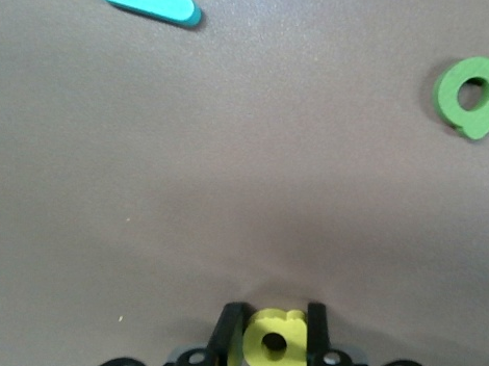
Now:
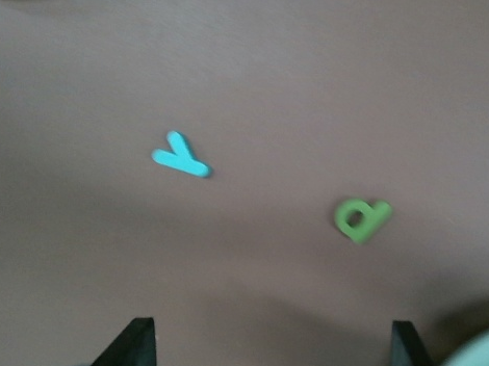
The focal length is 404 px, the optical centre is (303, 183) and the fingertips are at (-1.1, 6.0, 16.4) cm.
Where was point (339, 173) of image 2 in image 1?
[442, 10]
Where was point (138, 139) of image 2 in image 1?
out of view
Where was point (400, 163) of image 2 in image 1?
out of view
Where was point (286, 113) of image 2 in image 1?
out of view
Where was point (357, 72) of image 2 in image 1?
out of view
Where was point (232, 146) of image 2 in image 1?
out of view
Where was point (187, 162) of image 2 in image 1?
out of view
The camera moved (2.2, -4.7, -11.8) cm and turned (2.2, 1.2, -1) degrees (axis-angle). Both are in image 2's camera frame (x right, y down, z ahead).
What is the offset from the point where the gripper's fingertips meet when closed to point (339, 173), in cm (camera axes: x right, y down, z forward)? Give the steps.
In image 1: (442, 10)
Lens distortion: small
With the camera's turn undone = (442, 10) rotated by (-2.2, -1.2, 1) degrees = (433, 31)
Shift in y = 31 - 173 = -142 px
Pixels from centre = 31 - 183 = -152 px
Depth = (focal length * move down - pixels from centre * move ahead) / shift = (404 * (-4.7) - (-152) * (-11.8)) / (-142) = (-1898.8 - 1793.6) / (-142) = -3692.4 / (-142) = 26.0 cm
Right of the camera = (x - centre x) * depth / focal length = (339 - 303) * 26.0 / 404 = 2.3 cm
Down from the camera = (y - centre y) * depth / focal length = (173 - 183) * 26.0 / 404 = -0.6 cm
Offset = (right, down, depth) - fingertips = (2.3, -0.6, 26.0) - (-1.1, 6.0, 16.4) = (3.4, -6.6, 9.6) cm
Between the fingers? no
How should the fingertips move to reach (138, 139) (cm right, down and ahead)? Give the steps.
In image 1: out of view, so can't triangulate
Depth by eye ≈ 25.9 cm
Right of the camera = (x - centre x) * depth / focal length = (138 - 303) * 25.9 / 404 = -10.6 cm
Down from the camera = (y - centre y) * depth / focal length = (139 - 183) * 25.9 / 404 = -2.8 cm
Offset = (right, down, depth) - fingertips = (-10.6, -2.8, 25.9) - (-1.1, 6.0, 16.4) = (-9.5, -8.8, 9.5) cm
Between the fingers? no
